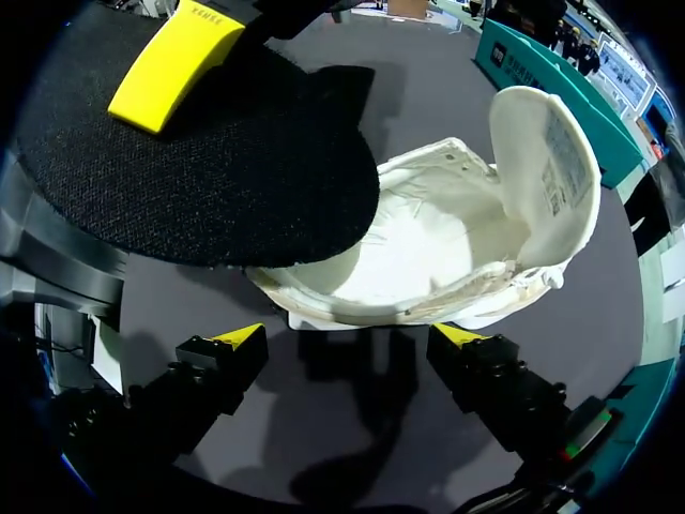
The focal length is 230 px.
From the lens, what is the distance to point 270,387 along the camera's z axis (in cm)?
16.4

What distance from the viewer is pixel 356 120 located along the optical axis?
0.266m

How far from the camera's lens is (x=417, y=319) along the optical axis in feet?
0.350

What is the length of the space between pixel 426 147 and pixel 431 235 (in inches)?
2.92

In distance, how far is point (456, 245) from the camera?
0.165 metres

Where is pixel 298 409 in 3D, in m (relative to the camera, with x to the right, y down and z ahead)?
(-0.043, 0.141, 0.157)

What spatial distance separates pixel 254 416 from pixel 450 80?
568mm

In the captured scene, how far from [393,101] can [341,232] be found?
29.6cm

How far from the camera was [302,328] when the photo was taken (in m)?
0.178

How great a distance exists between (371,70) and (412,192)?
0.337m

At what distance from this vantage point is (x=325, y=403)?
15.9cm

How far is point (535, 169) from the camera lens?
80 millimetres

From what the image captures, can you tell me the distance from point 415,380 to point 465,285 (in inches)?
4.83

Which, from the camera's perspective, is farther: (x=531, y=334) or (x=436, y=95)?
(x=436, y=95)

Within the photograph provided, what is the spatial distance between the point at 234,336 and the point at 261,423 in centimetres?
14.4

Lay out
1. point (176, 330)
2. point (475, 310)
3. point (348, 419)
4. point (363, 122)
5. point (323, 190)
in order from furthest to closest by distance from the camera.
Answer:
point (363, 122) > point (176, 330) > point (348, 419) > point (475, 310) > point (323, 190)

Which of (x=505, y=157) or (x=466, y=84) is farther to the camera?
(x=466, y=84)

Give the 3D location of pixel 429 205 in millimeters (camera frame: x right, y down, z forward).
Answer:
(60, -30, 155)

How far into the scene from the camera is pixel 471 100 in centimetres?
28.7

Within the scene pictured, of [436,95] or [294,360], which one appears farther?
[436,95]

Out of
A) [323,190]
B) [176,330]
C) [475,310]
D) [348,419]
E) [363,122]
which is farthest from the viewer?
[363,122]

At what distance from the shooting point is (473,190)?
0.132 metres

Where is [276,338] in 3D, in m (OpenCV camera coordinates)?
(-0.062, 0.080, 0.180)
